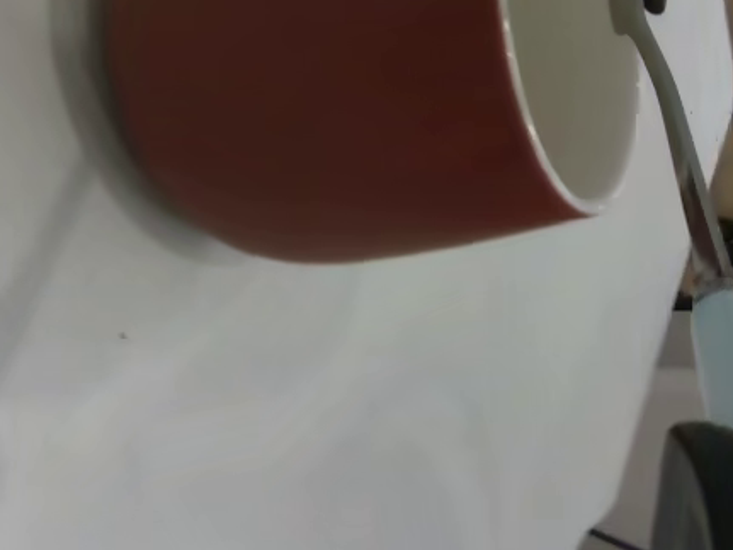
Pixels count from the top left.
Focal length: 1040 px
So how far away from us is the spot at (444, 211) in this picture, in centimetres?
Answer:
19.2 cm
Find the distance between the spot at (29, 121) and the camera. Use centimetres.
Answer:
19.9 cm
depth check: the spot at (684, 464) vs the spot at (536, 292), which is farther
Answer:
The spot at (536, 292)
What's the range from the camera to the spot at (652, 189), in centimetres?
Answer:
57.1 cm
